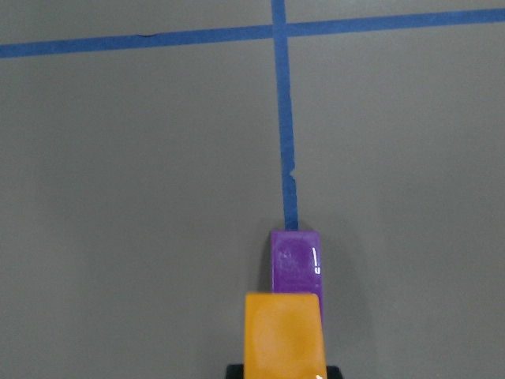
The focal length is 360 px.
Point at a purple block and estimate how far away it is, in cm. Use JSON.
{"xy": [296, 259], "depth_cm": 22.8}
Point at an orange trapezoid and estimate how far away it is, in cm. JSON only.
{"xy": [284, 332], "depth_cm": 15.0}
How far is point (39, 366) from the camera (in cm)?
25.8
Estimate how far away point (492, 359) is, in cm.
24.9
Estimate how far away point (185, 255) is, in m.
0.258
